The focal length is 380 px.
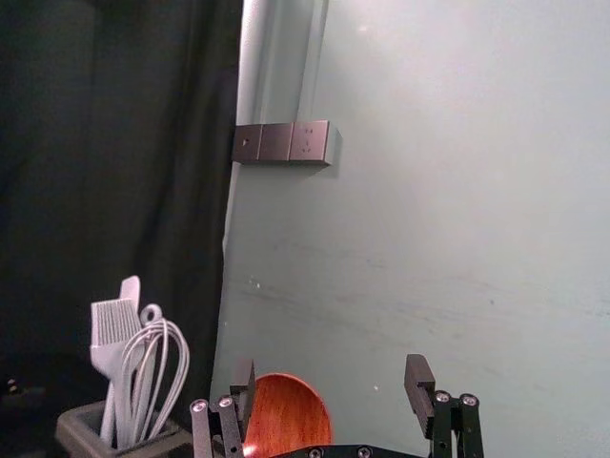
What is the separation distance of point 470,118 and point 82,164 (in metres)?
0.74

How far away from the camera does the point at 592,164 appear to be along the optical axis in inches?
22.33

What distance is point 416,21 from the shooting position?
2.388 feet

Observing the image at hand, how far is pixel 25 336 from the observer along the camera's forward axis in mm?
710

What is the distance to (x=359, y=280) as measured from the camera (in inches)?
29.56

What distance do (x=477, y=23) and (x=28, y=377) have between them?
1011 millimetres

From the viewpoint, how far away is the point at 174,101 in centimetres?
83.1

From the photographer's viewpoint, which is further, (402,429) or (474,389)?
(402,429)

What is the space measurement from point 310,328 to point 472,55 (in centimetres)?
61.3

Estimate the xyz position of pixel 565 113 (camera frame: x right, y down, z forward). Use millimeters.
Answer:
(415, -186, 590)

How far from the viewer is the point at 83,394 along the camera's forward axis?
2.042 feet

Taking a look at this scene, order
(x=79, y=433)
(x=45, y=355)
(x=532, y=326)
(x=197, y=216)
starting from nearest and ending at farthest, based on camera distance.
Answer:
(x=79, y=433)
(x=532, y=326)
(x=45, y=355)
(x=197, y=216)

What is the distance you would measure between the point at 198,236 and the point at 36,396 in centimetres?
54.6

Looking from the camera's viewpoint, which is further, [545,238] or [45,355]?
[45,355]

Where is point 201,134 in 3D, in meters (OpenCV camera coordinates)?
(-0.239, -0.224, 0.874)

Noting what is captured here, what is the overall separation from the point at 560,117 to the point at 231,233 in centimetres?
71.2

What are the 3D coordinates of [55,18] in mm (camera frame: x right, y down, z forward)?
(-445, -378, 666)

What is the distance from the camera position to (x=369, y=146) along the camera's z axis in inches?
30.04

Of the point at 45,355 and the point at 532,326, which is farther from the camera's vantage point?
the point at 45,355

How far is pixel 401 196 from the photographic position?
72.0 centimetres

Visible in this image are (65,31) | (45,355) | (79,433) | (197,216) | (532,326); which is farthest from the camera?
(197,216)

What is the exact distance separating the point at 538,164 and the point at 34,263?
2.992ft

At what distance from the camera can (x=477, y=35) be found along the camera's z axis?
669 mm
